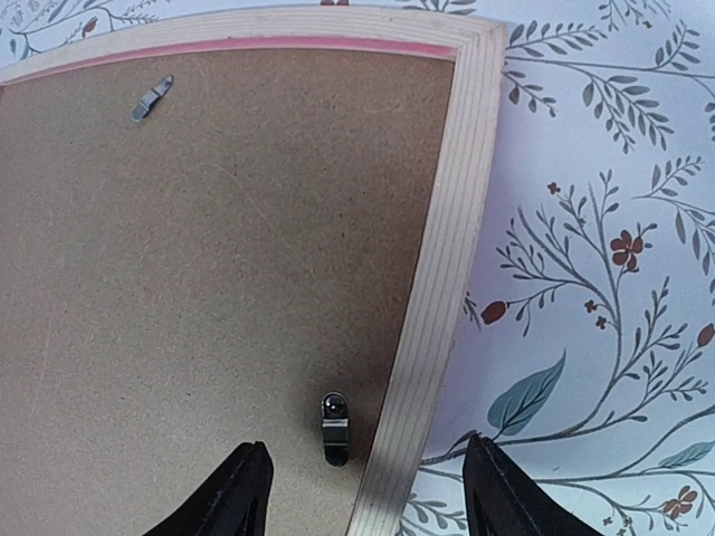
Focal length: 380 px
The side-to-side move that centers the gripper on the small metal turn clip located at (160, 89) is 9.0 cm left.
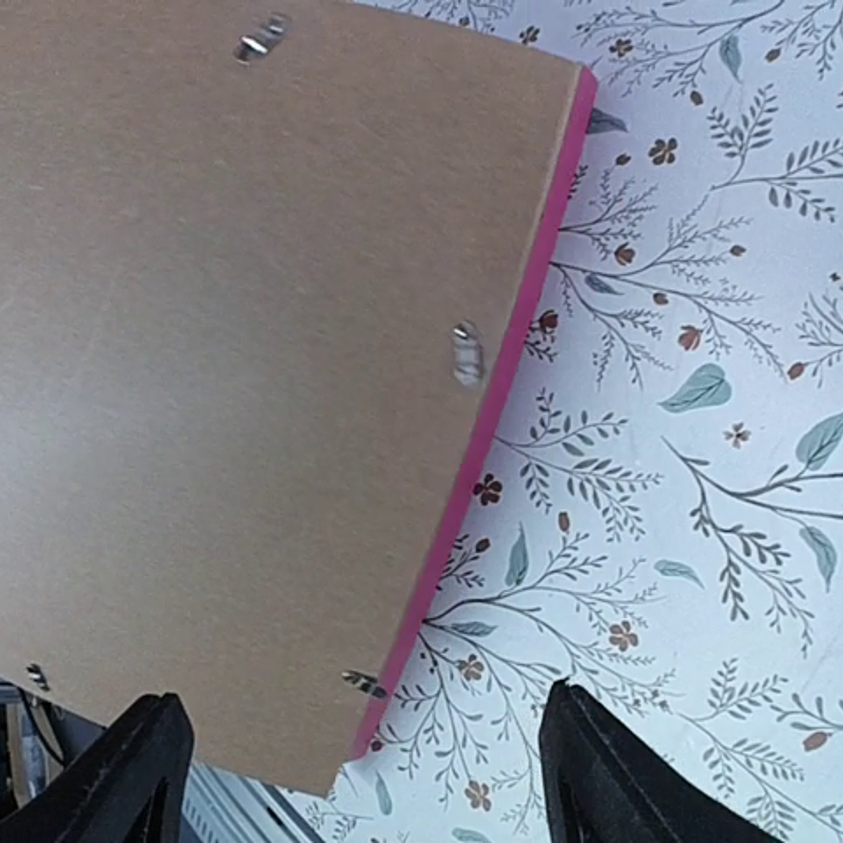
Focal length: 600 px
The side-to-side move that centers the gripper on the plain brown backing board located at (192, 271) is 6.3 cm left.
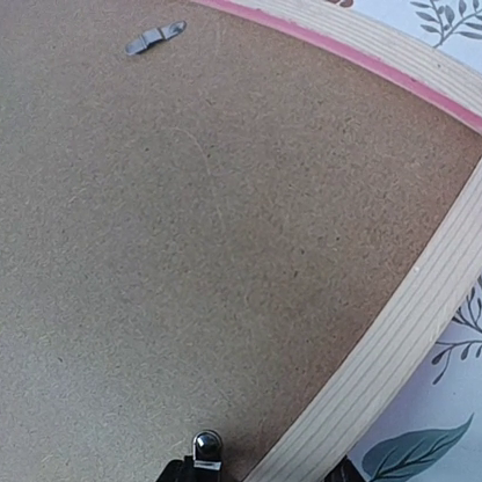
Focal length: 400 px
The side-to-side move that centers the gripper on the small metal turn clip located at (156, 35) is 3.9 cm left.
